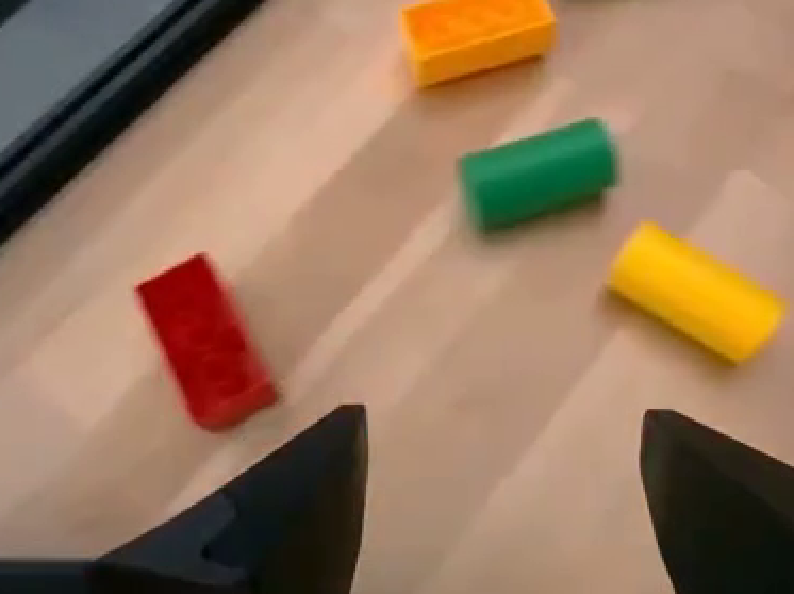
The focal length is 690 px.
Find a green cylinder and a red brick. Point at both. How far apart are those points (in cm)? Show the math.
Green cylinder: at (541, 173), depth ~ 27.8 cm
Red brick: at (205, 341), depth ~ 26.8 cm
Offset across the image ~ 14.9 cm
Depth offset = 27.8 - 26.8 = 1.0 cm
Distance = sqrt(offset across the image**2 + depth offset**2) = sqrt(14.9**2 + 1.0**2) = 14.9 cm
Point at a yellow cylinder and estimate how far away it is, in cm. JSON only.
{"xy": [699, 292], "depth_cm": 25.5}
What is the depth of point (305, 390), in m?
0.280
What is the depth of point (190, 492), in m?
0.267
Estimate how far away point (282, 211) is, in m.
0.310
